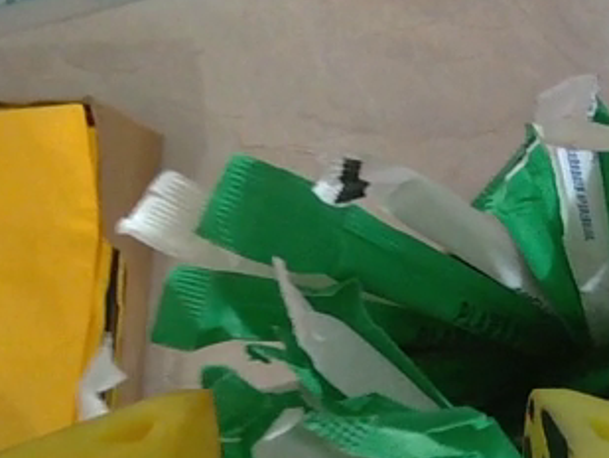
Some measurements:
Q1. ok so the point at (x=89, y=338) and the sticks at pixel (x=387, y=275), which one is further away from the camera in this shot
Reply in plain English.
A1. Probably the point at (x=89, y=338).

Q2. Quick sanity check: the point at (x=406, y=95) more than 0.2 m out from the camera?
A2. Yes

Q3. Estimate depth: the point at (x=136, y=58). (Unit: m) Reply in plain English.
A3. 0.398 m from the camera.

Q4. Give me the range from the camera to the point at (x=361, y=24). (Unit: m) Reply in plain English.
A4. Roughly 0.359 m.

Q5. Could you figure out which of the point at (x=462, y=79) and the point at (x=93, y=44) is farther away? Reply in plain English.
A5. My answer is the point at (x=93, y=44).

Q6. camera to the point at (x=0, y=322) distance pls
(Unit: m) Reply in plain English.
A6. 0.349 m or so.

